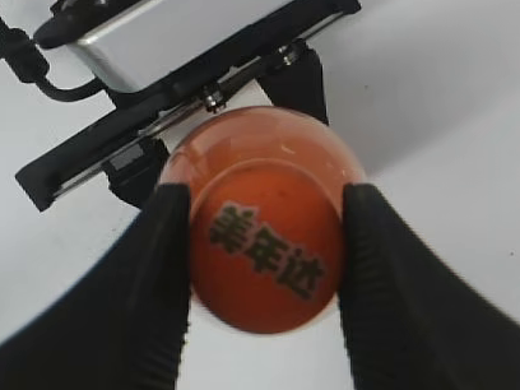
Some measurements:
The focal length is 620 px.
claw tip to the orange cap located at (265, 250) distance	1cm
